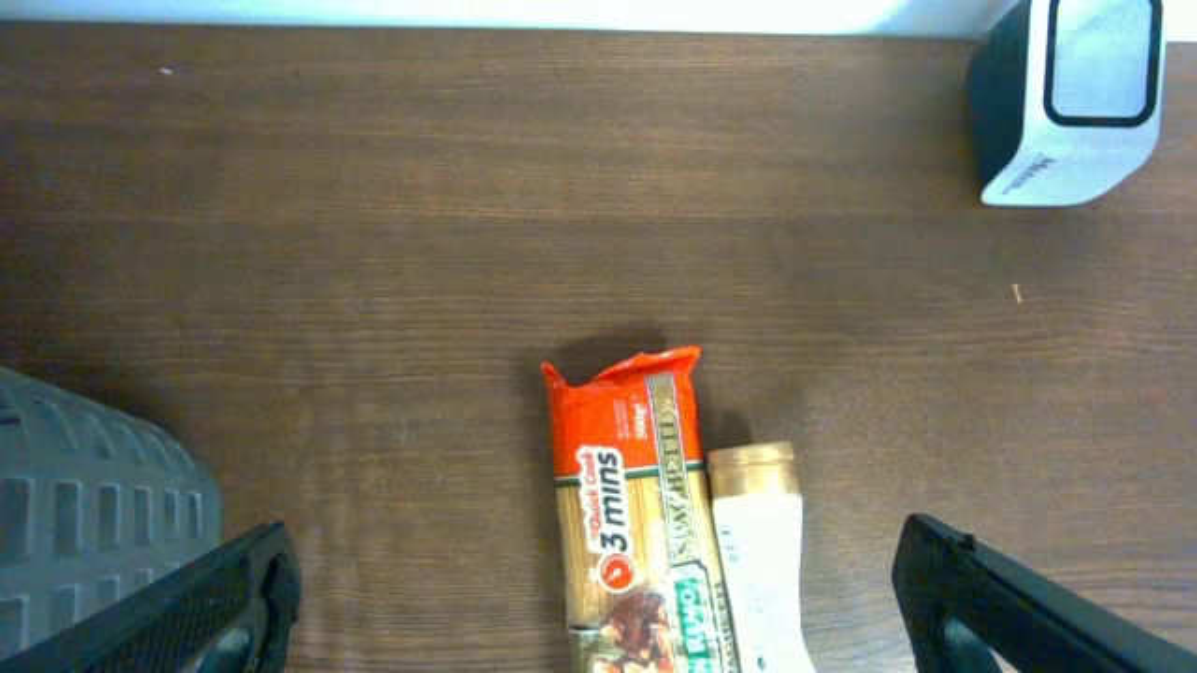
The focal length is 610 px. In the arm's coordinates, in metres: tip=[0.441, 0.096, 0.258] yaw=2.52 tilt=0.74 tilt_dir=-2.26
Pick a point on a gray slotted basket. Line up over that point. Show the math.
Gray slotted basket: at (109, 496)
Spot straight below the gripper: (572, 523)
Error right in the picture ≈ -0.180 m
Error up in the picture ≈ 0.010 m
Picture right, in the arm's axes = (cos(yaw), sin(yaw)) = (cos(2.52), sin(2.52)) = (-0.813, 0.582)
Picture up, in the arm's axes = (-sin(yaw), cos(yaw)) = (-0.582, -0.813)
Move = error right × picture right + error up × picture up = -0.180 × (-0.813, 0.582) + 0.010 × (-0.582, -0.813) = (0.141, -0.113) m
New position = tip + move = (0.441, 0.096) + (0.141, -0.113) = (0.582, -0.017) m
Distance to move = √(0.141² + (-0.113)²) = 0.181 m
Already lined up (within 0.02 m)? 0.181 ≥ 0.02, so no
